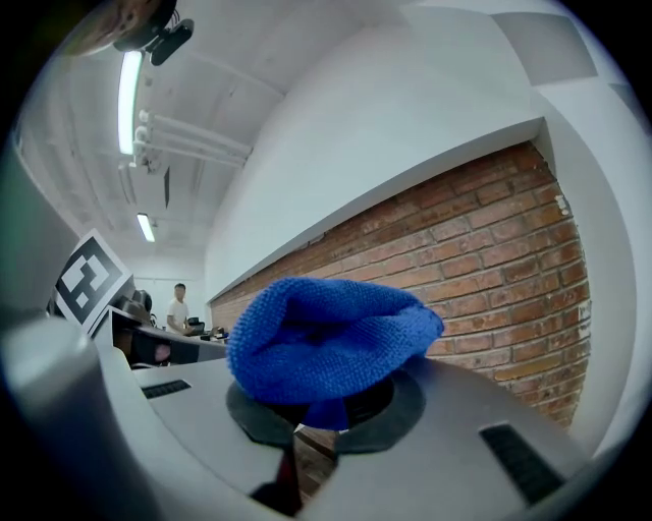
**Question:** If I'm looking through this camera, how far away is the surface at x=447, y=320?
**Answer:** 386 mm.

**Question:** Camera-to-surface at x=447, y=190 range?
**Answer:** 400 mm.

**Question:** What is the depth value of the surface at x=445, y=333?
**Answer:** 384 mm.

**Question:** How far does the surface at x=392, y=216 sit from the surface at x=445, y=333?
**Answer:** 437 mm.

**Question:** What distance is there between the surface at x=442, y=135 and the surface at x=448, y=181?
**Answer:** 154 mm.

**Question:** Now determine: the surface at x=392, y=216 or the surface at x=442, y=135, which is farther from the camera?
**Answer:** The surface at x=392, y=216.

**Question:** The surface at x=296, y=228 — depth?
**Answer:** 694 mm.

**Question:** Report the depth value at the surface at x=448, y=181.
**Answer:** 395 mm.

